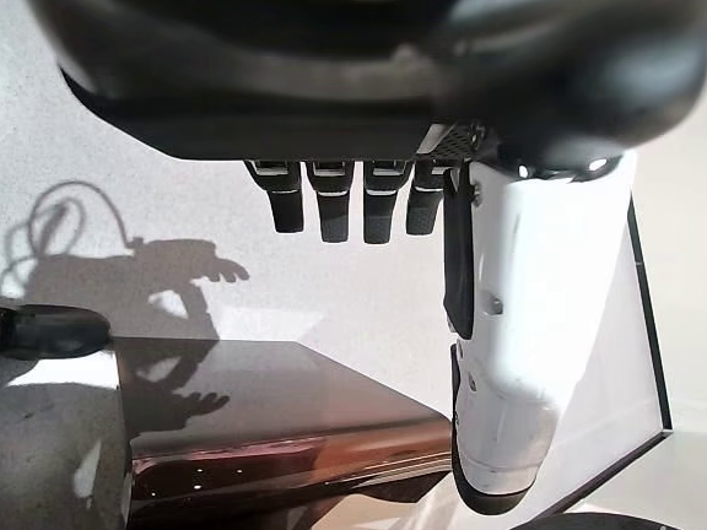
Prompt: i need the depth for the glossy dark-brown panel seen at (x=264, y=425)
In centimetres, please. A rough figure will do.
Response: roughly 28 centimetres

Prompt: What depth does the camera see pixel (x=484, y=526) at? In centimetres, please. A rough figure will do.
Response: roughly 84 centimetres

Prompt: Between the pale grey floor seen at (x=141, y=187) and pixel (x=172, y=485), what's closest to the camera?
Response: pixel (x=172, y=485)

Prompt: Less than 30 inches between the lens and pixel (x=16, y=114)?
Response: yes

